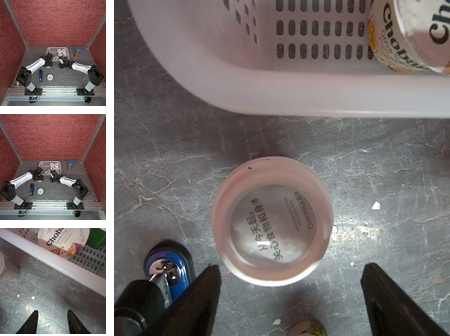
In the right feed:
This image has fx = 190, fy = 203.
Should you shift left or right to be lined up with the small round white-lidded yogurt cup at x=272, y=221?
Left for the small round white-lidded yogurt cup at x=272, y=221.

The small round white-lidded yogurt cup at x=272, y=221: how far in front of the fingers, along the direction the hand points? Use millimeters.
It's 26 millimeters.

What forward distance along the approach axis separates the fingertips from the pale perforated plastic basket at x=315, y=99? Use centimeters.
The pale perforated plastic basket at x=315, y=99 is 0.7 centimeters ahead.

